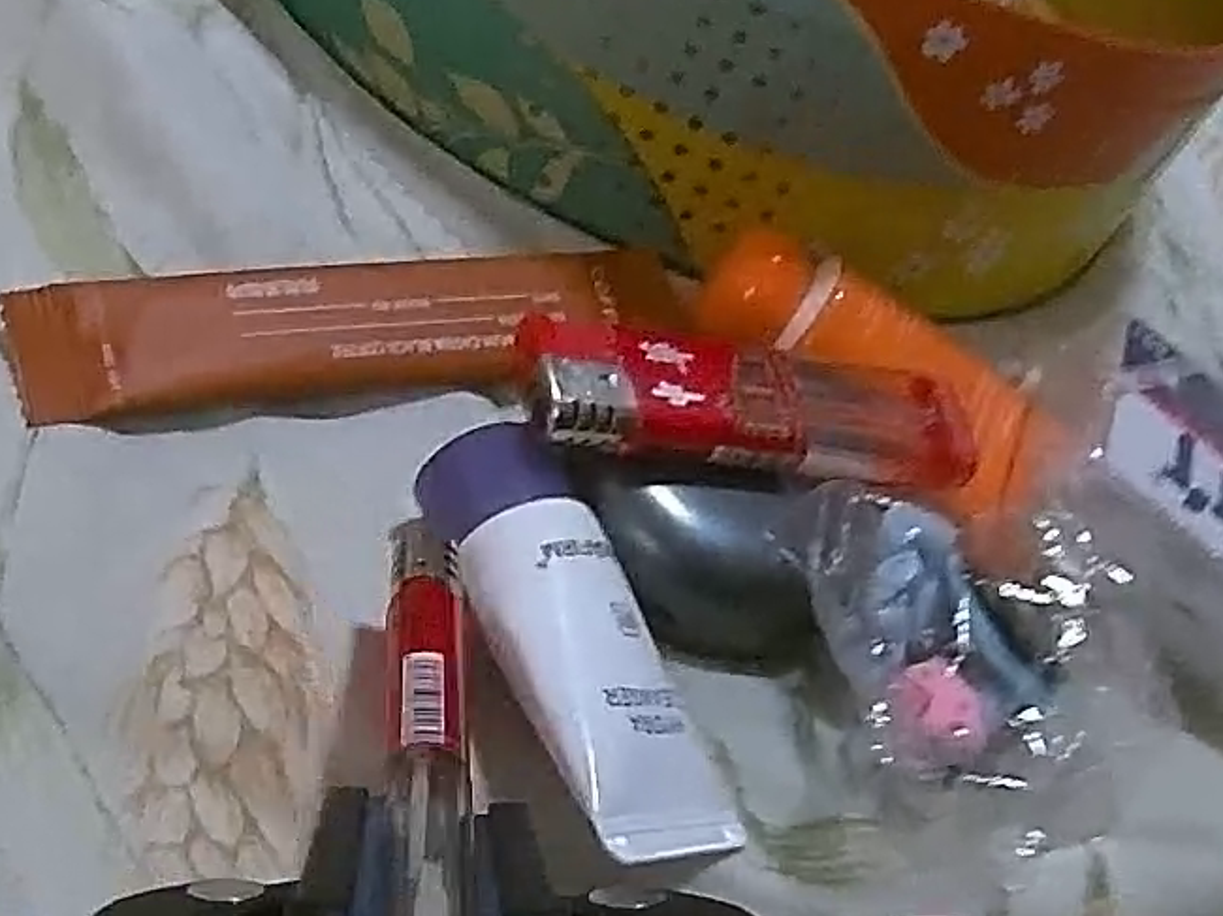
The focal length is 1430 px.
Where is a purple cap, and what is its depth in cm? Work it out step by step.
Pixel: (501, 465)
Opposite edges: (420, 508), (549, 448)
Apparent size = sqrt((549 - 420)**2 + (508 - 448)**2) = 142 px
True size ~ 2.2 cm
Depth = focal length * true size / apparent size = 1430 * 2.2 / 142 = 22.2 cm
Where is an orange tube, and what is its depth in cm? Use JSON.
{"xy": [774, 294], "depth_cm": 26.1}
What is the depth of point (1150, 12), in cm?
36.0
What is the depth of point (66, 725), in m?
0.184
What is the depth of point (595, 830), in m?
0.182
